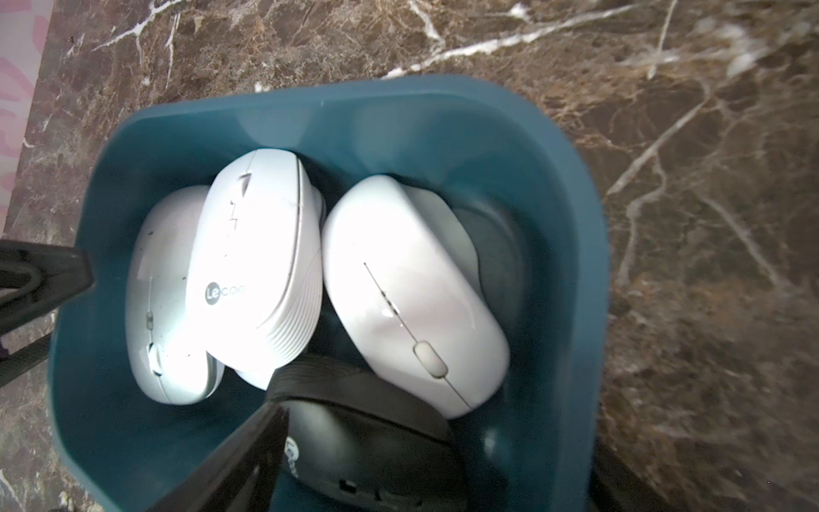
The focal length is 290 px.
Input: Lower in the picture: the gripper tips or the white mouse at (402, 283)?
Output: the gripper tips
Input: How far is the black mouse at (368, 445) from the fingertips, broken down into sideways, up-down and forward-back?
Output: 0.5 inches left / 0.4 inches down / 0.1 inches back
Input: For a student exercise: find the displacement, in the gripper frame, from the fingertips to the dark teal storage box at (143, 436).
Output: 5.4 inches left / 2.2 inches down / 1.2 inches forward
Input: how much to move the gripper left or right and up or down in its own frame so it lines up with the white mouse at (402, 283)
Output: 0.1 inches left / 1.3 inches up
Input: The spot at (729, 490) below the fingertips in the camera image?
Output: yes
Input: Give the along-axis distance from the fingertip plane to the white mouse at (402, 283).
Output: 1.1 inches
